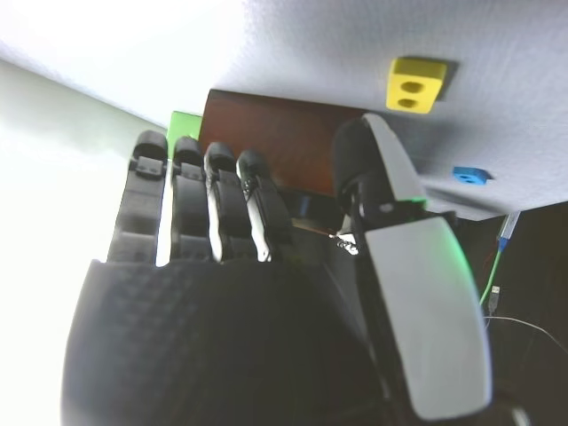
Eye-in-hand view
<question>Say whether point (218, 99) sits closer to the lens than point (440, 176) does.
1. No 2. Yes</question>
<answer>2</answer>
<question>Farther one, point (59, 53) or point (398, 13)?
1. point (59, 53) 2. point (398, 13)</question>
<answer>1</answer>
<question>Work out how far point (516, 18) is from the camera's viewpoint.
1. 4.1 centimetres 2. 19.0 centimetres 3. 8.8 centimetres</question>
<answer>3</answer>
